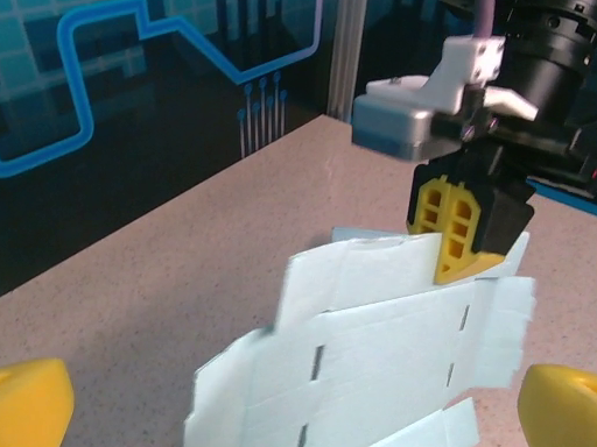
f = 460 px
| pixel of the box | x=381, y=361 |
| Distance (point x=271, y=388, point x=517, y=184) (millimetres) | 172 |
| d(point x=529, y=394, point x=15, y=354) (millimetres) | 529 |
